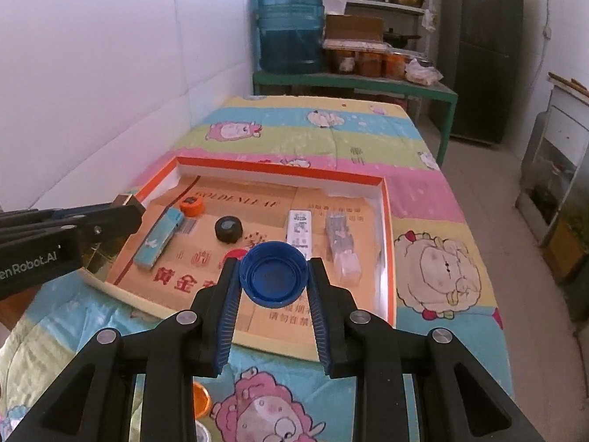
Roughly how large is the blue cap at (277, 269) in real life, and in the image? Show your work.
Actual size ~ 2.9 cm
Opposite edges: (250, 298), (297, 250)
Apparent size = sqrt((297 - 250)**2 + (298 - 250)**2) = 67 px
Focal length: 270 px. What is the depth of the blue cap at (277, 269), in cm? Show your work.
Depth = focal length * actual size / apparent size = 270 * 2.9 / 67 = 11.7 cm
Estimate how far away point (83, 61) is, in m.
0.266
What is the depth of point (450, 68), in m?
1.493
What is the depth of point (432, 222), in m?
0.300
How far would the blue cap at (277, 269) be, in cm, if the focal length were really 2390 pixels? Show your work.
Depth = focal length * actual size / apparent size = 2390 * 2.9 / 67 = 103.4 cm
